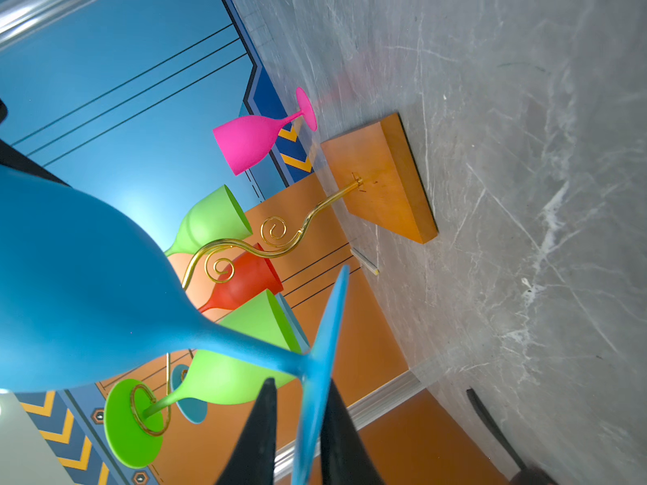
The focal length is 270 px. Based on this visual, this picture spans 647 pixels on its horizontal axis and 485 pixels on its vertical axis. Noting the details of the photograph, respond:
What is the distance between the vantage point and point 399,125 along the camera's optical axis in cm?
24.7

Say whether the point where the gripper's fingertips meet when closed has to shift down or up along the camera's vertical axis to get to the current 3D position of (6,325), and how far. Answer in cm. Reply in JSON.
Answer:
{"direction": "up", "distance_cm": 2.8}

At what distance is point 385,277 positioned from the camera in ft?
1.829

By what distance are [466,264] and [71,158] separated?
2.804ft

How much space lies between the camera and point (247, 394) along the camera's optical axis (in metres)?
0.232

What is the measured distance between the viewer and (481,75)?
162mm

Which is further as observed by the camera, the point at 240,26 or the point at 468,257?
the point at 240,26

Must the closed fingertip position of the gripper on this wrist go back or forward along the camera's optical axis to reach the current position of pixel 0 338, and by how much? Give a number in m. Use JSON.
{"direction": "back", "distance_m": 0.029}

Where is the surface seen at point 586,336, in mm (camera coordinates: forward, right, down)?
(189, 164, 55)

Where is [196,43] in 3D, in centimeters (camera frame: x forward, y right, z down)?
(63.9, -31.6, -46.2)

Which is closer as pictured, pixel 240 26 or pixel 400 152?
pixel 400 152

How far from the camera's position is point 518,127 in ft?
0.519

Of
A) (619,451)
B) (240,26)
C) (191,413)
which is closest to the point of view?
(619,451)

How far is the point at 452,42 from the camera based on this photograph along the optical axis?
0.167 meters

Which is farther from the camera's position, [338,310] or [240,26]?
[240,26]

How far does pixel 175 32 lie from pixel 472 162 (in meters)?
0.766

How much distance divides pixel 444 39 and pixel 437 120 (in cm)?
5.1

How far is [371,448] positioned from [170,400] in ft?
2.035

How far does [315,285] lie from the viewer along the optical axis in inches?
29.70

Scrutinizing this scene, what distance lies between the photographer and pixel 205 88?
653 millimetres

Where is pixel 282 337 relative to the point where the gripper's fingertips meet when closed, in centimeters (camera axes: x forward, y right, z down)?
(13.2, -2.5, 2.5)

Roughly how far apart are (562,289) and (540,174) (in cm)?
7.5

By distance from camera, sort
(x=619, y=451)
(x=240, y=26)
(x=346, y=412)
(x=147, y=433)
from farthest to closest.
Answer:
(x=240, y=26) > (x=147, y=433) > (x=619, y=451) > (x=346, y=412)

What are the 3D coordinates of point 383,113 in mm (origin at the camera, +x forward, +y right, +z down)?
(269, 56, -117)

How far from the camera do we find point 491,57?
0.499 feet

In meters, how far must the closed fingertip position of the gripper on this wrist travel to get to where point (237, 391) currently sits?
0.164

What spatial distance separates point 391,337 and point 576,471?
0.535 m
